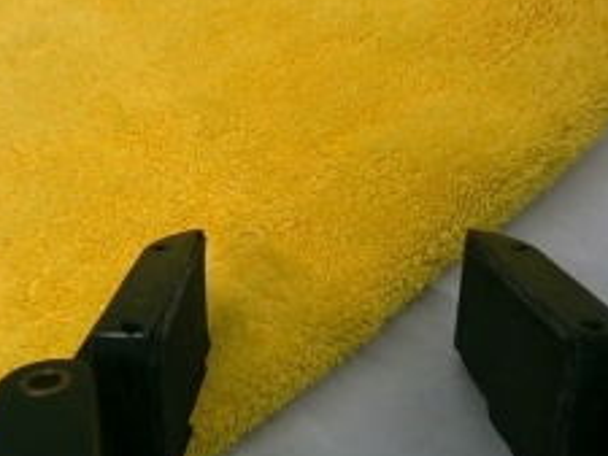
Input: Pixel x=460, y=201 is less than 5cm from camera, true?
Output: No.
Input: Pixel x=228, y=12 is less than 9cm from camera, true?
Output: No.
Input: Pixel x=166, y=392 is less than 4cm from camera, true?
Output: No.
Input: Pixel x=139, y=228 is less than 21cm from camera, true?
Output: Yes.
Input: Pixel x=382, y=314 is less than 20cm from camera, true?
Output: Yes.
Input: Pixel x=606, y=163 is less than 30cm from camera, true?
Output: Yes.
Input: Give me the direct distance from pixel x=222, y=435 to pixel x=606, y=163. Reply in plain English.
Output: From pixel x=222, y=435 to pixel x=606, y=163 it is 9.7cm.
Input: how far apart pixel x=460, y=201 and pixel x=139, y=228
Reply in plain English.
Output: The vector from pixel x=460, y=201 to pixel x=139, y=228 has a length of 6.0cm.
